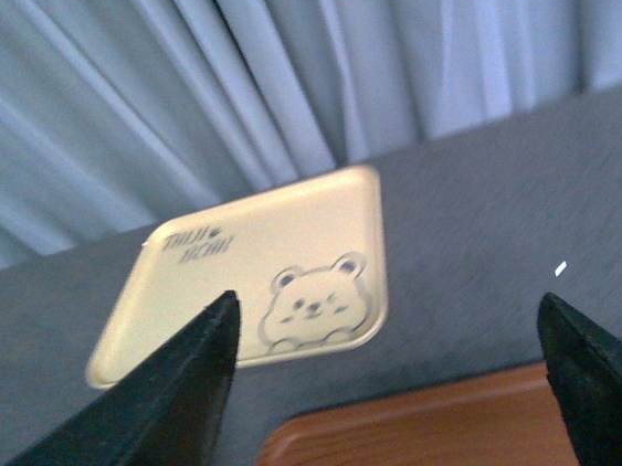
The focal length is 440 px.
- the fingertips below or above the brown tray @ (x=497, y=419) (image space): above
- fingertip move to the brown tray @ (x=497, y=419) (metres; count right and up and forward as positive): +0.084, -0.190, +0.100
